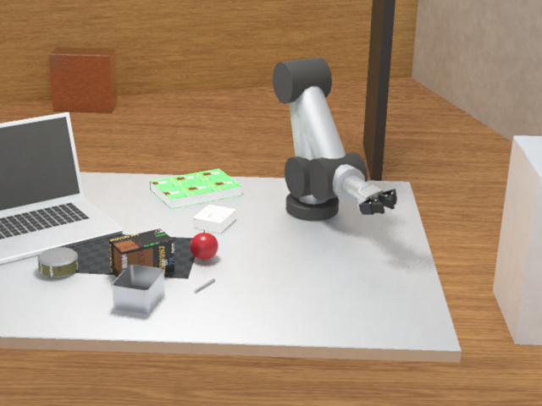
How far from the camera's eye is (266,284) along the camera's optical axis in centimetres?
198.1

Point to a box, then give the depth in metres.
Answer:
(142, 251), 1.962 metres

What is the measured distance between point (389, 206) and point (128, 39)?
3.618 metres

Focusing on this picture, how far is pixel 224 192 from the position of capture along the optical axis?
239.7 cm

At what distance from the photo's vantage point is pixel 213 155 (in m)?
4.606

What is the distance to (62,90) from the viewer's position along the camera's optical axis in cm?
513.1

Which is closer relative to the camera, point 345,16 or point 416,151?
point 416,151

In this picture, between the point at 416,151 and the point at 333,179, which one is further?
the point at 416,151

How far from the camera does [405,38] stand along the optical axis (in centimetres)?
587.3

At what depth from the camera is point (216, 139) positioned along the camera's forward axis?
189.95 inches

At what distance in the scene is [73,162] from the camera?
2.343m

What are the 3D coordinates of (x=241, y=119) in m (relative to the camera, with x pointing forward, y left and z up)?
(5.128, 0.162, 0.462)

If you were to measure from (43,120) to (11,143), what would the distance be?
3.90 inches

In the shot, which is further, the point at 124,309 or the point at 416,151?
the point at 416,151

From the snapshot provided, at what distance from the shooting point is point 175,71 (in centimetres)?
552.1

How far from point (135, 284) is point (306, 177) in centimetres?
52.5

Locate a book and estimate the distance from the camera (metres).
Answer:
(195, 189), 2.389 metres

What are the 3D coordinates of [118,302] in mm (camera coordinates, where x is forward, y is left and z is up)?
(1863, 307, -200)

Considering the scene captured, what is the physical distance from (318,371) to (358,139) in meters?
2.199
